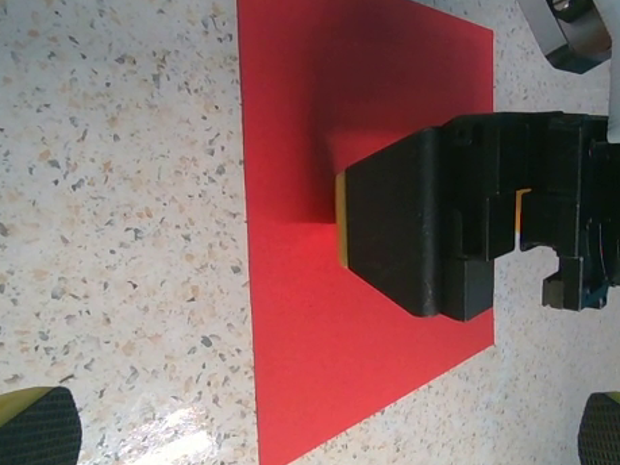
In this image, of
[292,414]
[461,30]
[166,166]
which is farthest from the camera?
[461,30]

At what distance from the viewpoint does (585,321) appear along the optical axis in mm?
476

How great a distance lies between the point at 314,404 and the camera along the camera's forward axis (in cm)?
22.0

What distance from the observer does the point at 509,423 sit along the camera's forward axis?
366 millimetres

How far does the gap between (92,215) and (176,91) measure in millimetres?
47

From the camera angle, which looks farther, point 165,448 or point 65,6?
point 165,448

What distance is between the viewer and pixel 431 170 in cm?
16.2

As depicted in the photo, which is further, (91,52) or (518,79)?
(518,79)

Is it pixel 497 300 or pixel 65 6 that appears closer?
pixel 65 6

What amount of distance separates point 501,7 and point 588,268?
0.724 feet

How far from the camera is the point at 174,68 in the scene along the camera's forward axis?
165mm

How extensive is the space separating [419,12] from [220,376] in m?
0.195

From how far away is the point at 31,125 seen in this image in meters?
0.136

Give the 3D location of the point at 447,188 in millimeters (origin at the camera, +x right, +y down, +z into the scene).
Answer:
(43, -14, 165)

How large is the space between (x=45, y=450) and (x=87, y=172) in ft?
0.273

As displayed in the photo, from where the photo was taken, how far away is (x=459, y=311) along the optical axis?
16.5 cm

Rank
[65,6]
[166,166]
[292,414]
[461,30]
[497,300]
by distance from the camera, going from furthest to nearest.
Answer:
1. [497,300]
2. [461,30]
3. [292,414]
4. [166,166]
5. [65,6]

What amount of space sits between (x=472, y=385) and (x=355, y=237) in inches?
7.18

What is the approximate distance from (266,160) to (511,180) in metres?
0.085

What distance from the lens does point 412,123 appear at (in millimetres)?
259

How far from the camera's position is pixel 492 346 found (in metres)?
0.338

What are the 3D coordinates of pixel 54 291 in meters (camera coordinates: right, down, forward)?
(-0.069, 0.016, 0.143)

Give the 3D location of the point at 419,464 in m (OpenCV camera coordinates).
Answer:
(0.059, 0.125, 0.283)
